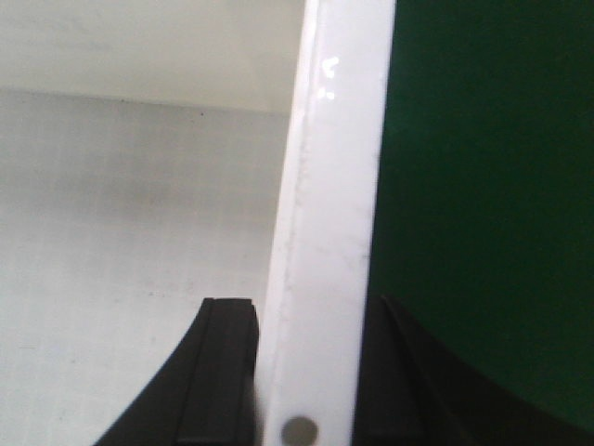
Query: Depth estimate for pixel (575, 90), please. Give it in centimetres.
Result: 35.9 cm
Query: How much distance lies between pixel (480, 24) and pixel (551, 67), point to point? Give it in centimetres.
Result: 6.5 cm
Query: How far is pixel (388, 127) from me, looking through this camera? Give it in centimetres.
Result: 36.2 cm
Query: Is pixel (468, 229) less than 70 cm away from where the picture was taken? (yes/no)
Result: Yes
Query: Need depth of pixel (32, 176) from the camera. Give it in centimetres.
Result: 32.5 cm
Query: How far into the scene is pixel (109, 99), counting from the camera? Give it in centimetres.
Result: 32.5 cm
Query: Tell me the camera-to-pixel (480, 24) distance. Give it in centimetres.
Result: 37.4 cm
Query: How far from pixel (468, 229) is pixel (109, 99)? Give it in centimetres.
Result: 27.7 cm
